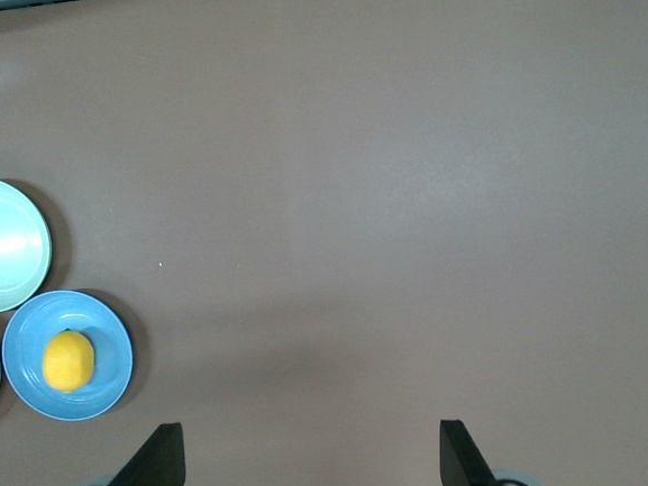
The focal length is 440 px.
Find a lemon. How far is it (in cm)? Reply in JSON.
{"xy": [70, 350], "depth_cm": 60.2}
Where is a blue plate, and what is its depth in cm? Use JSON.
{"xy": [52, 313], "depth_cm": 64.6}
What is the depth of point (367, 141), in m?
0.609
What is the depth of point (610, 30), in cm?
57.9
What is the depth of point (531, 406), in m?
0.635
